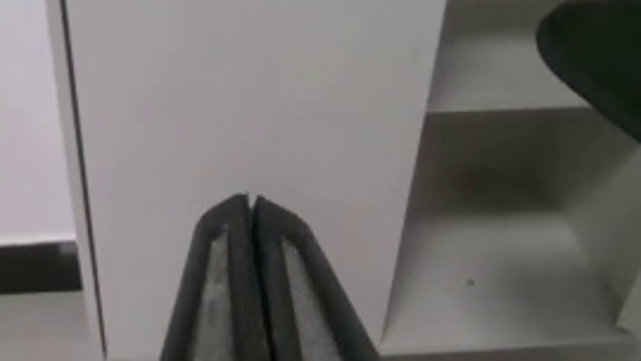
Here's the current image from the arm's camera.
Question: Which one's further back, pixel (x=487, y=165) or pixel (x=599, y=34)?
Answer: That would be pixel (x=487, y=165).

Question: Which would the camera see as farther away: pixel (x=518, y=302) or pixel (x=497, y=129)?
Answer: Probably pixel (x=497, y=129).

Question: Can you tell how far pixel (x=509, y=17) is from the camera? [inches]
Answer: Somewhere near 27.1 inches.

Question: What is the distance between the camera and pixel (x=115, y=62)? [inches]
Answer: Roughly 16.9 inches from the viewpoint.

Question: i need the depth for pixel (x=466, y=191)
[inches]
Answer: 30.4 inches from the camera.

